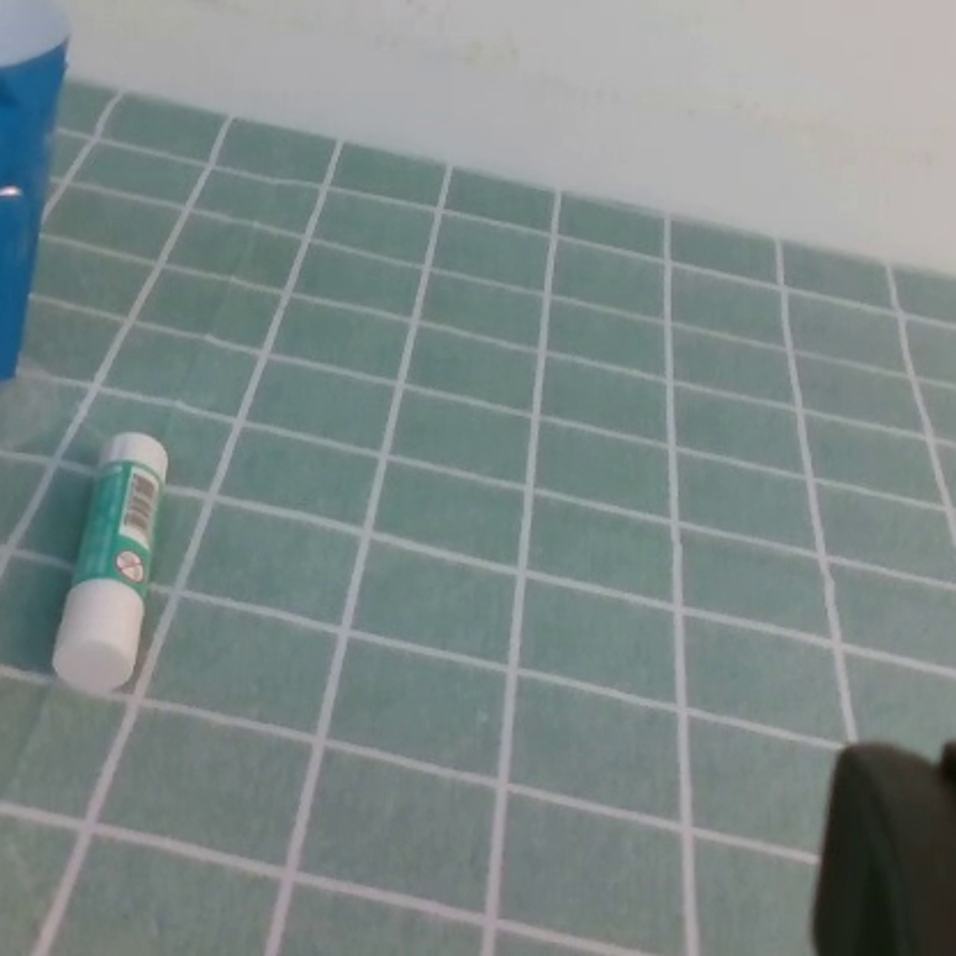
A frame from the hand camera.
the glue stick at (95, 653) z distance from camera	35.4 centimeters
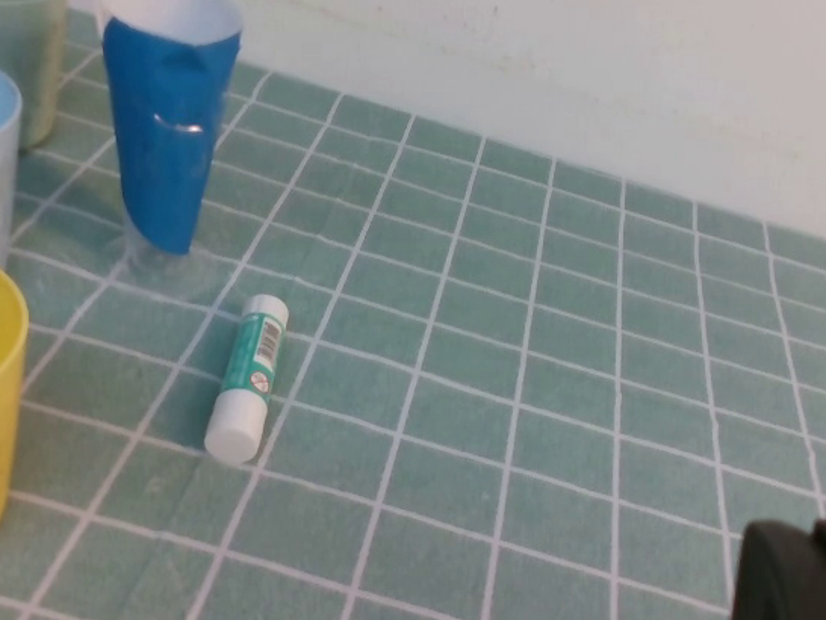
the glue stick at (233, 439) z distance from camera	35.1 centimeters
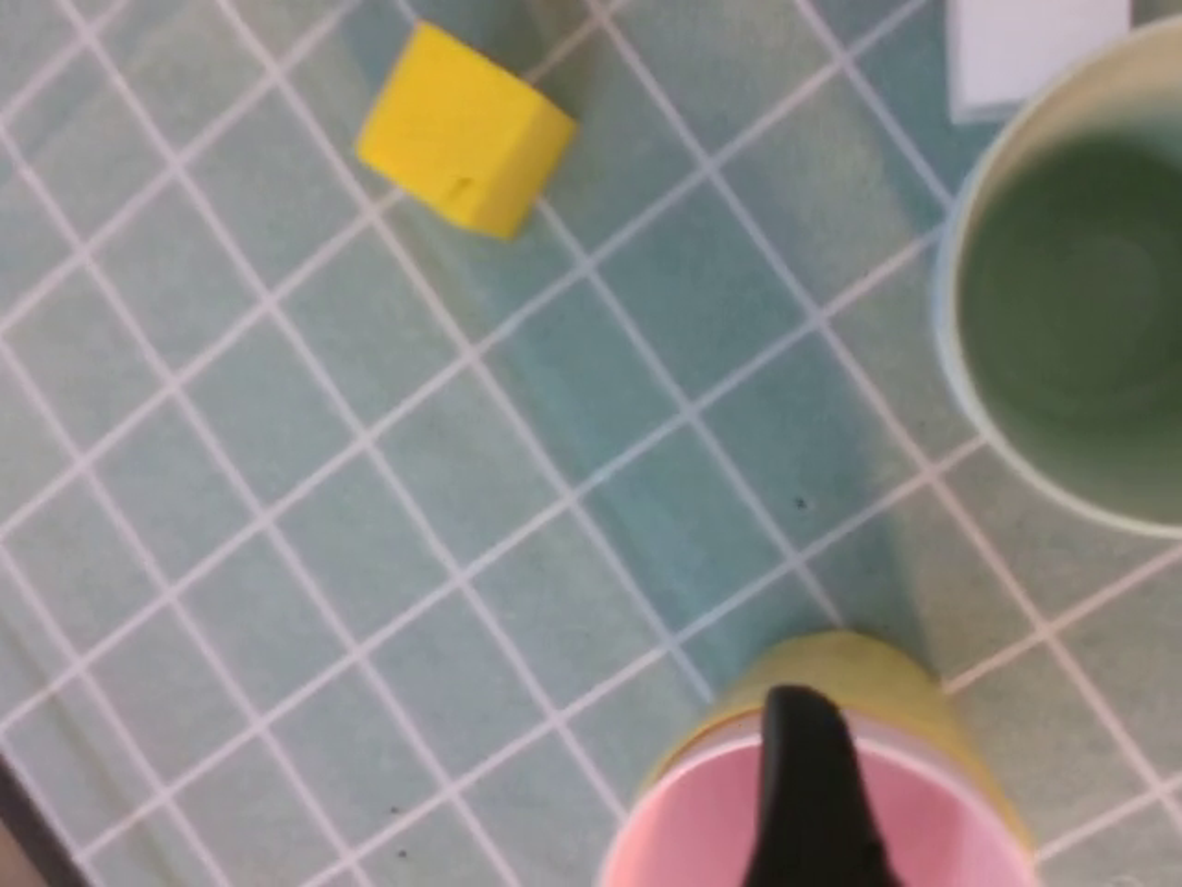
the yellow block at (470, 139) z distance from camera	26.3 centimeters
